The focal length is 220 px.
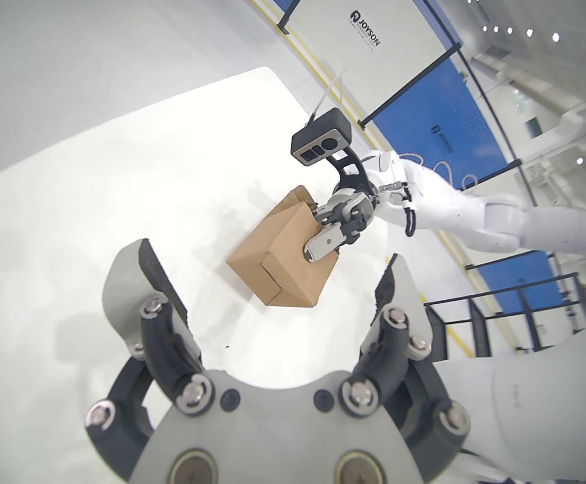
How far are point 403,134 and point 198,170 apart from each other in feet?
10.180

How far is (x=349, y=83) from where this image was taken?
8.307 feet

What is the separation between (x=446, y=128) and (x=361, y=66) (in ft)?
3.896

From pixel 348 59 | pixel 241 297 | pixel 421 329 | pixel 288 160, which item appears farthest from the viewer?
pixel 348 59

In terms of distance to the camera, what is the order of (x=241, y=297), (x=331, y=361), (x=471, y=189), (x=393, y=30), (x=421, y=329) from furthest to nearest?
1. (x=471, y=189)
2. (x=393, y=30)
3. (x=331, y=361)
4. (x=241, y=297)
5. (x=421, y=329)

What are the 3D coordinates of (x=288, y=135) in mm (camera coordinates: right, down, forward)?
(20, -256, 507)

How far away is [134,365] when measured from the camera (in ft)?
0.255

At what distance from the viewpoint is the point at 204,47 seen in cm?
142.0

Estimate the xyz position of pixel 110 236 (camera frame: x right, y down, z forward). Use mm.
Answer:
(-174, -9, 218)

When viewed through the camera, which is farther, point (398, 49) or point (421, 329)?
point (398, 49)

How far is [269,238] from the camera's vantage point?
22.0 centimetres

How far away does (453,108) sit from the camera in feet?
7.365

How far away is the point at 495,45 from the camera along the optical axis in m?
2.365

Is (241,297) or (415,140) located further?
(415,140)

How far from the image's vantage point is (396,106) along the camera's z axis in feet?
8.157

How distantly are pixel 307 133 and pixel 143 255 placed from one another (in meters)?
0.223

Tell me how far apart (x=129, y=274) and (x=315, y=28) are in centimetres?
329.4

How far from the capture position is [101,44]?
0.949m

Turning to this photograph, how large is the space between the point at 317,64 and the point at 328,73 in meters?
0.169

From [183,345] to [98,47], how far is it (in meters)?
1.541

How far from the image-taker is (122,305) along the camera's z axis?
0.075 metres

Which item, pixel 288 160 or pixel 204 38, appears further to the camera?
pixel 204 38

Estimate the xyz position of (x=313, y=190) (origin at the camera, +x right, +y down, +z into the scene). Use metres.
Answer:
(0.077, -0.126, 0.498)
